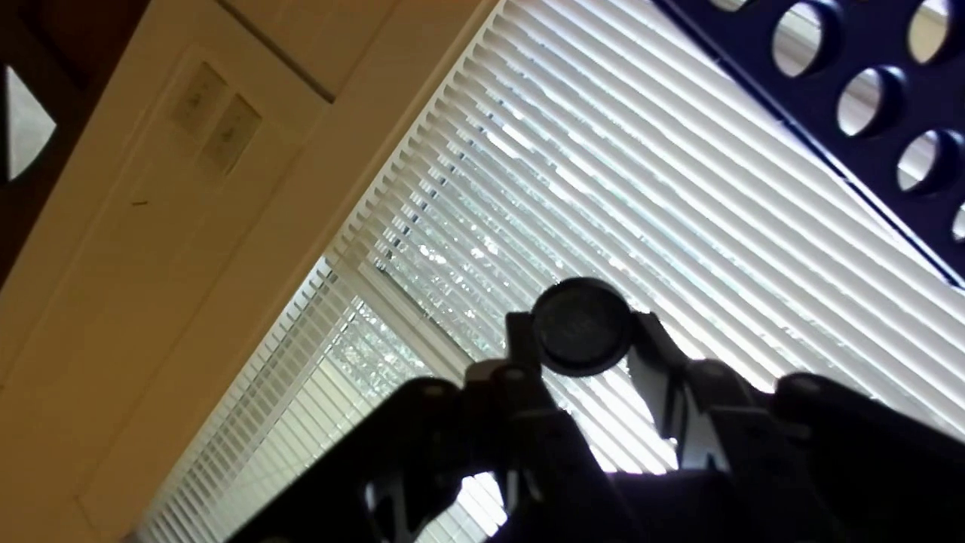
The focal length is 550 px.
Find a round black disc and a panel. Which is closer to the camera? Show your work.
Round black disc: pixel (580, 326), depth ≈ 17.1 cm
Panel: pixel (877, 154), depth ≈ 19.7 cm
Compare the depths: 17.1 < 19.7
Closer: round black disc
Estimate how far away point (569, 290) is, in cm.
17.3
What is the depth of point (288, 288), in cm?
81.0
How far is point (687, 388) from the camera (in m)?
0.123
